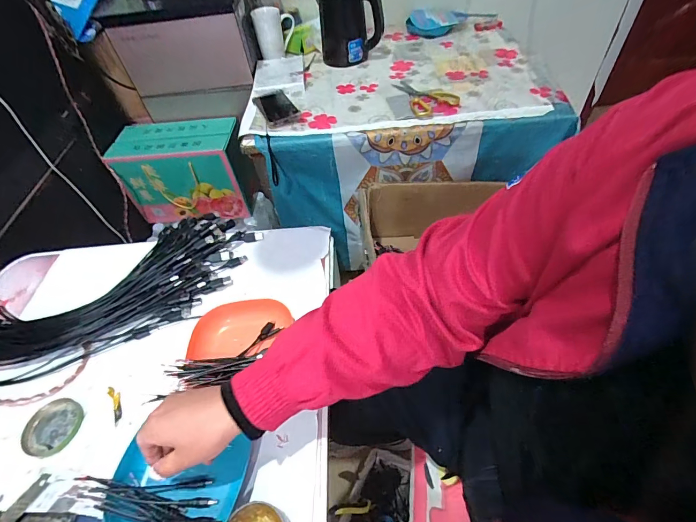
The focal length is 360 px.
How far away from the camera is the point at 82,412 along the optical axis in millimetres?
464

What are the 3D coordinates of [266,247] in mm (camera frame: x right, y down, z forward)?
(-138, -23, 615)

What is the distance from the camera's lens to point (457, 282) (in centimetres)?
32.3

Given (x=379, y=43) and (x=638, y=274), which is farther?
(x=379, y=43)

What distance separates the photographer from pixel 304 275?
576 millimetres

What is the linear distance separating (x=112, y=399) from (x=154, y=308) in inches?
5.16

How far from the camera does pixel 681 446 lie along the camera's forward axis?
0.18 meters

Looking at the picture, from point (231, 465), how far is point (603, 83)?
173.7 cm

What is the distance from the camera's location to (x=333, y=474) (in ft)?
2.72

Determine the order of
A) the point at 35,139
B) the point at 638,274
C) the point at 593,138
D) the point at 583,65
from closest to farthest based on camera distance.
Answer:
the point at 638,274
the point at 593,138
the point at 35,139
the point at 583,65

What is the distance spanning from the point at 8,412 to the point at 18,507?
0.17 meters

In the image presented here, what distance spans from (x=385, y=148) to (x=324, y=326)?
0.55 m

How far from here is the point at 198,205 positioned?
104.2 cm

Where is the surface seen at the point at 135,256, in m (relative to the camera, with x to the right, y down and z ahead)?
(-0.378, -0.007, 0.643)

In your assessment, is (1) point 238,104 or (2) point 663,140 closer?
(2) point 663,140

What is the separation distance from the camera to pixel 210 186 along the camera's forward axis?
99.5 centimetres

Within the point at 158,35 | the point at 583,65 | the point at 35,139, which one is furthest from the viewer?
the point at 583,65

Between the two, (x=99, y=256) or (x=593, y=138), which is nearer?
(x=593, y=138)

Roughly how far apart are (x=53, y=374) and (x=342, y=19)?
104.1 centimetres

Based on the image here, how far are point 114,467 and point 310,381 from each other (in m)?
0.28

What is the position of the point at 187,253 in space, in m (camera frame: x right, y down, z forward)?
(-0.257, -0.012, 0.581)

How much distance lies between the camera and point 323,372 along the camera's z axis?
337mm

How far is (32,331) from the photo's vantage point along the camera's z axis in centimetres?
53.5
